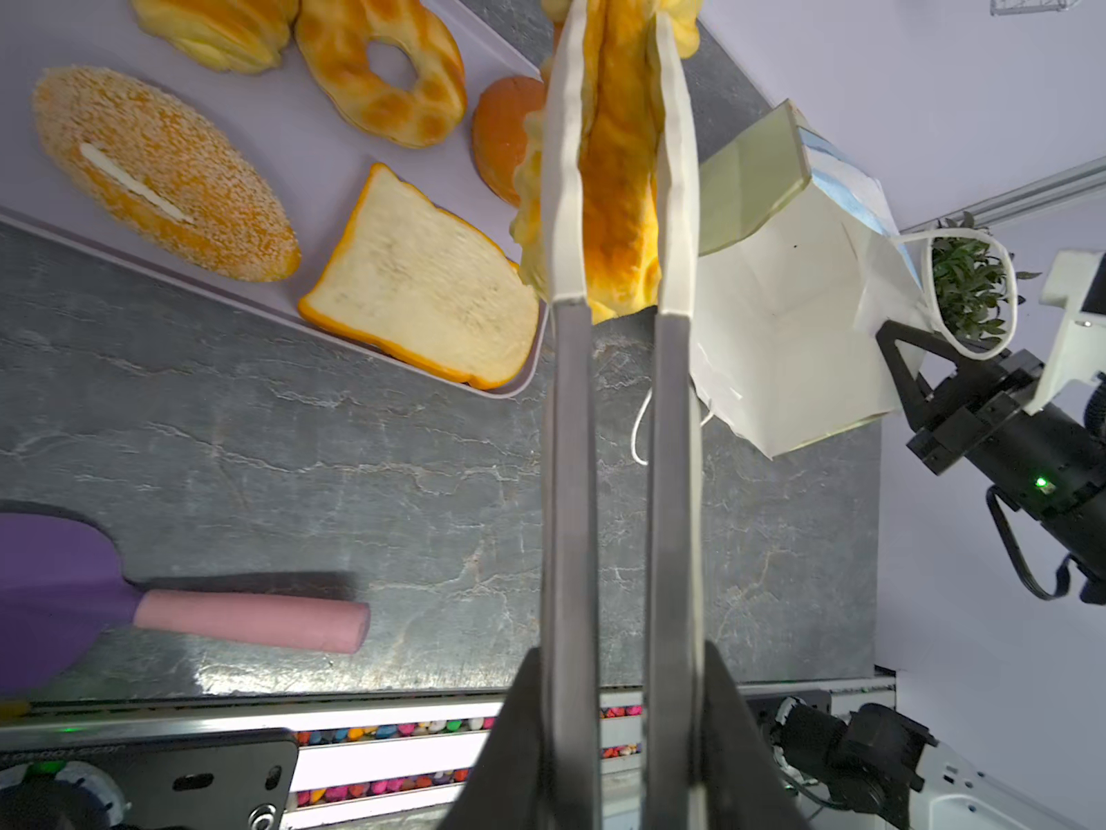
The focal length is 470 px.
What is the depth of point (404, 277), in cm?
30.5
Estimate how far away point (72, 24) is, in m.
0.236
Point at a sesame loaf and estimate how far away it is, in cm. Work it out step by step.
Pixel: (160, 171)
Edges: (129, 227), (207, 120)
Apparent size = sqrt((207 - 129)**2 + (227 - 120)**2) = 132 px
Real size ~ 6.0 cm
Distance from the camera = focal length * real size / apparent size = 470 * 6.0 / 132 = 21.4 cm
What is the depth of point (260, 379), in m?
0.274
